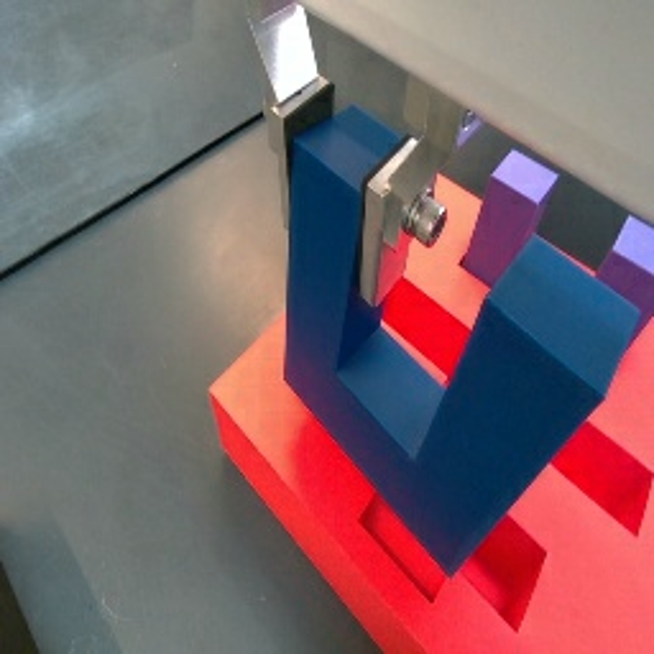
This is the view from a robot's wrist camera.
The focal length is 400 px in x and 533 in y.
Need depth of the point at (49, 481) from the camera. 24.4 centimeters.
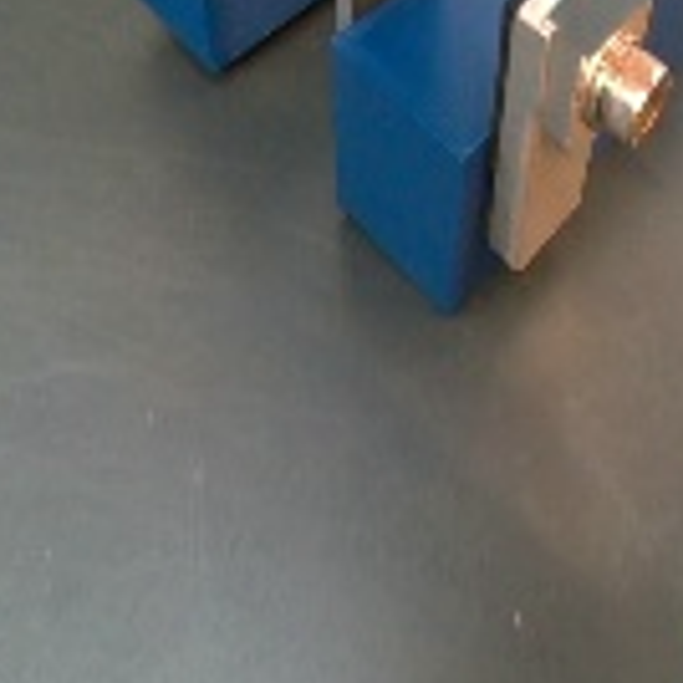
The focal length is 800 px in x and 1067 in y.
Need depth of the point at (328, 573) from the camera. 12.2 centimeters.
